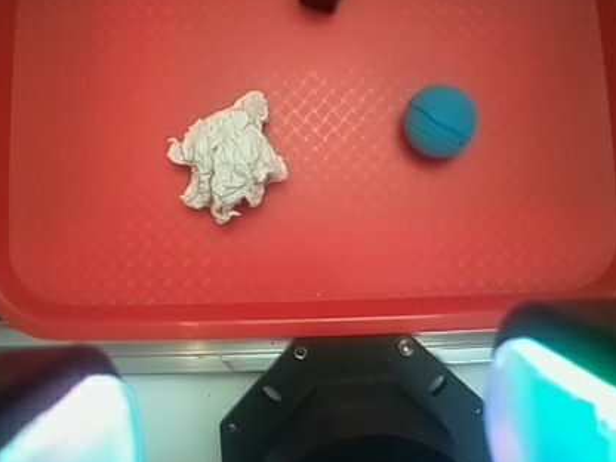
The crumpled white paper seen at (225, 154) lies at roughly 24.4 centimeters from the camera.
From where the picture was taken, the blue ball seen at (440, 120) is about 25.1 centimeters away.
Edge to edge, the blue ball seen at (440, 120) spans 3.8 centimeters.
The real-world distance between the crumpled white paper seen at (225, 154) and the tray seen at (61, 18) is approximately 14.7 centimeters.
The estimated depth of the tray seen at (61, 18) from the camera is 28.8 centimeters.
